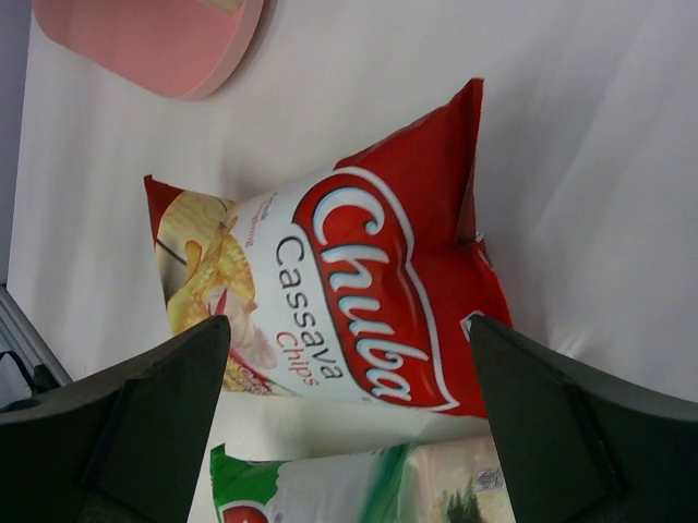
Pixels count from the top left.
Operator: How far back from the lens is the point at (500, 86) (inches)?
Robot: 8.9 inches.
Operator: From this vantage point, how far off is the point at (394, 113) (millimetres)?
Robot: 264 millimetres.
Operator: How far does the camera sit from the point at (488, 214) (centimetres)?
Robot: 23.7 centimetres.
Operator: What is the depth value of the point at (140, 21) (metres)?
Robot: 0.366 metres.
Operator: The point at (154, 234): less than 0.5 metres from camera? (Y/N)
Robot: Y.
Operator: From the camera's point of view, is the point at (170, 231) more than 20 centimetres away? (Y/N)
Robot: Y.
